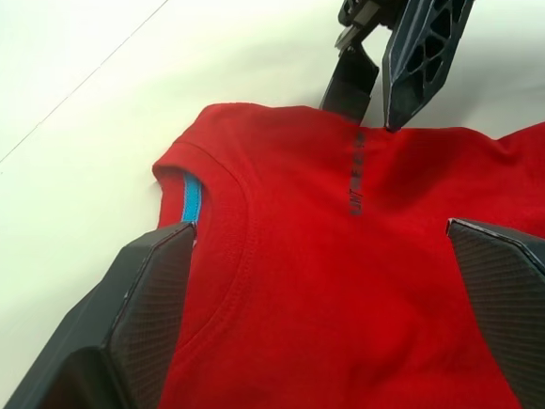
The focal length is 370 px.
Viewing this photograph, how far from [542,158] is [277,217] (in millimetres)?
147

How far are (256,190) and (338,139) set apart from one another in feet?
0.204

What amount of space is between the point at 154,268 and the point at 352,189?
0.467 ft

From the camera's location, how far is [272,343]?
138 mm

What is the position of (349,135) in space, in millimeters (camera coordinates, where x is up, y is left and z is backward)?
(41, -46, -219)

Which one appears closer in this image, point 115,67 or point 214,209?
point 214,209

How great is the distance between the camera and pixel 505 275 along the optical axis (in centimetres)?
7.5

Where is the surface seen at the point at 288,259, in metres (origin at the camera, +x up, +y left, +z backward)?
(-0.024, -0.007, -0.162)

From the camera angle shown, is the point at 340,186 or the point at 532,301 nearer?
the point at 532,301

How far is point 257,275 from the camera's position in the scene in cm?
15.6

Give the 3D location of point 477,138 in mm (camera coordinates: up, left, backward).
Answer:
(37, -115, -202)

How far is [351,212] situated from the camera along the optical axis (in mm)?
185

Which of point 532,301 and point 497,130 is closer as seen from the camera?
point 532,301

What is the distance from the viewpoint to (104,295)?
0.064 m

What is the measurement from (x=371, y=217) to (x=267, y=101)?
12.2 cm

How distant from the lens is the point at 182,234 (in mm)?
90

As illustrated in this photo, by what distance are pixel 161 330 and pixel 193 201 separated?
0.132 meters

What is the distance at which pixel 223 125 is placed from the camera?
0.778 feet

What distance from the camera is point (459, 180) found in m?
0.192

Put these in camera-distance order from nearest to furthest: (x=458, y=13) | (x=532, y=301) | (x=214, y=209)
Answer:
(x=532, y=301) < (x=458, y=13) < (x=214, y=209)

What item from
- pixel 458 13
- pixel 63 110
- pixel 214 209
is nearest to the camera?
pixel 458 13

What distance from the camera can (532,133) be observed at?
20.2 cm

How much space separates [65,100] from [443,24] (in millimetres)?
302
